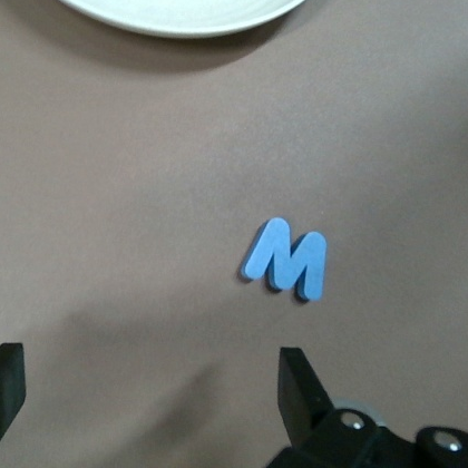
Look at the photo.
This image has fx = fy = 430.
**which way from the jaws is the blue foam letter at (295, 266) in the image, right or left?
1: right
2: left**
1: right

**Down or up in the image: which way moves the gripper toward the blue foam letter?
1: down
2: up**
2: up

